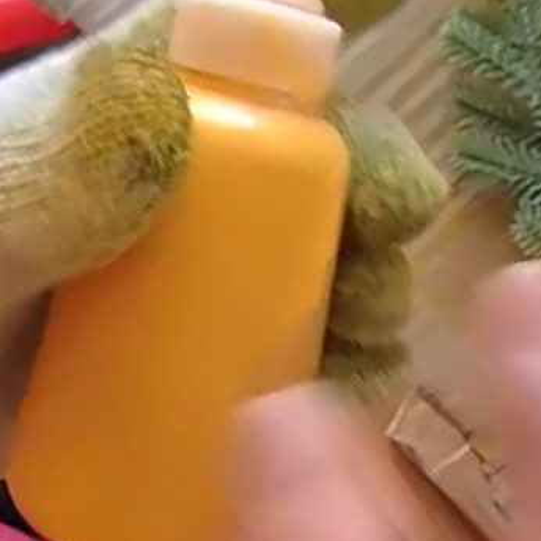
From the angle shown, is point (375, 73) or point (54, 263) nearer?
point (54, 263)

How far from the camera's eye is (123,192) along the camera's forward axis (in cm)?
13.2

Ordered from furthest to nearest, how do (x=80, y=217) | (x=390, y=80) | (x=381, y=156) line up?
1. (x=390, y=80)
2. (x=381, y=156)
3. (x=80, y=217)

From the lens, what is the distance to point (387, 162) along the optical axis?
0.172 meters

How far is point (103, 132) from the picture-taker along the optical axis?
12.8cm

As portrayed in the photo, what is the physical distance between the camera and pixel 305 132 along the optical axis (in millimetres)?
157

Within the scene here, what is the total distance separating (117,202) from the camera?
134 millimetres

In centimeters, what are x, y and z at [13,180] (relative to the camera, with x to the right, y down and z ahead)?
(-3.9, -1.4, 13.9)

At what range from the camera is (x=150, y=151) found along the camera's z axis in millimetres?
128

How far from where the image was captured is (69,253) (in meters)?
0.143

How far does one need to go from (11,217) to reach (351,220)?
6.4cm

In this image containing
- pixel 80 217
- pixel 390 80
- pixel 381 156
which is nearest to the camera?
pixel 80 217

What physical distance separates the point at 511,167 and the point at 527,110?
1.6 cm

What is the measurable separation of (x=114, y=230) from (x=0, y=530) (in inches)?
11.46

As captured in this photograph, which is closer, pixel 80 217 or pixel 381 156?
pixel 80 217

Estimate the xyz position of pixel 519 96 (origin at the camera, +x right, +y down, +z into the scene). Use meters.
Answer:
(0.065, -0.046, 0.236)

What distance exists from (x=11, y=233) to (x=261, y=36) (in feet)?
0.173

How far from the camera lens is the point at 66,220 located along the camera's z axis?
137 millimetres

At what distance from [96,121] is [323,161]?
0.046m

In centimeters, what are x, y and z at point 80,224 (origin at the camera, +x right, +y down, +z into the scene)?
(-2.8, -0.7, 13.7)

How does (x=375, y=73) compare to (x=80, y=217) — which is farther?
(x=375, y=73)

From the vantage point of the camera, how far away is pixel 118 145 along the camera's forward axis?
12.8 cm
